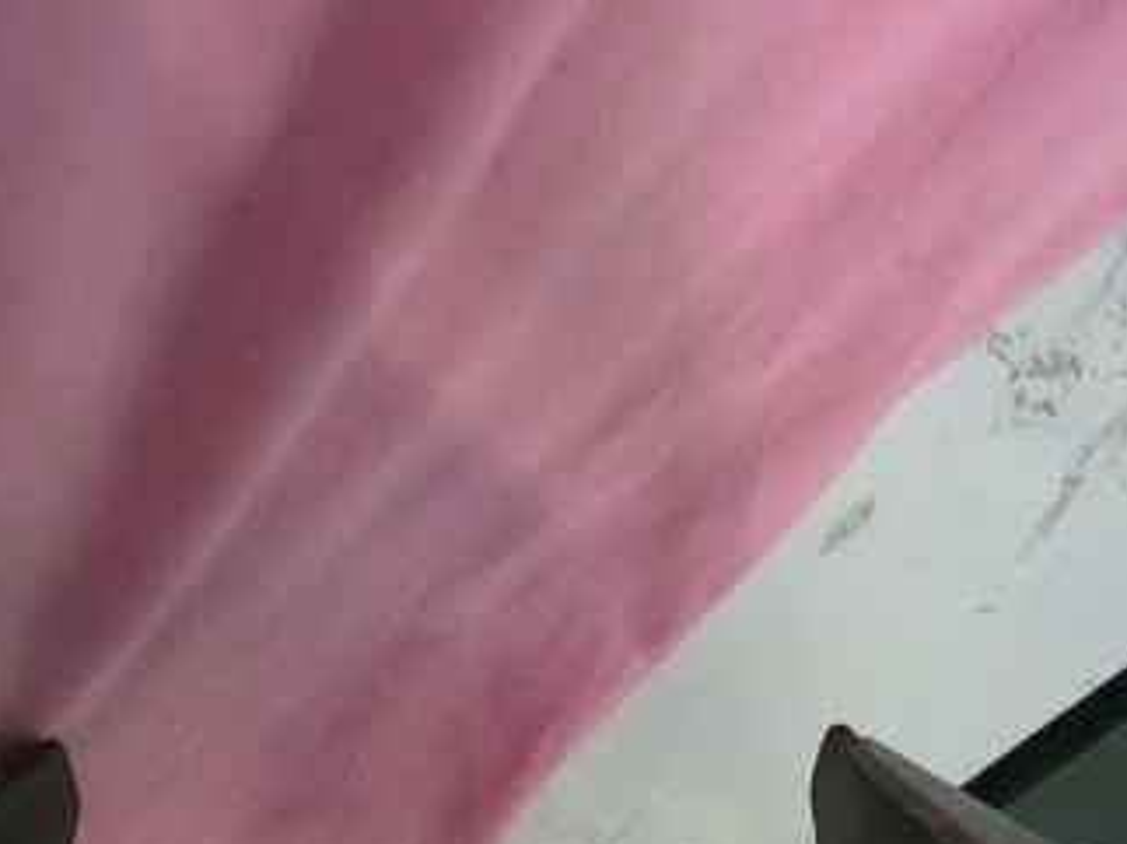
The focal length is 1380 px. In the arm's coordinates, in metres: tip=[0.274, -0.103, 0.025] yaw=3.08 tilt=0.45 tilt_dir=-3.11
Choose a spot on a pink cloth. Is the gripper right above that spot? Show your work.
Pink cloth: pixel (204, 260)
Going straight down, the gripper lands at: (362, 640)
Error right in the picture: about -0.012 m
Error up in the picture: about 0.057 m
Picture right, in the arm's axes = (cos(yaw), sin(yaw)) = (cos(3.08), sin(3.08)) = (-0.998, 0.062)
Picture up, in the arm's axes = (-sin(yaw), cos(yaw)) = (-0.062, -0.998)
Move = error right * picture right + error up * picture up = -0.012 * (-0.998, 0.062) + 0.057 * (-0.062, -0.998) = (0.008, -0.058) m
Target = tip + move = (0.274, -0.103) + (0.008, -0.058) = (0.282, -0.161) m
Distance to move = sqrt(0.008^2 + (-0.058)^2) = 0.059 m
Lined up (within 0.02 m)? 0.059 >= 0.02, so no
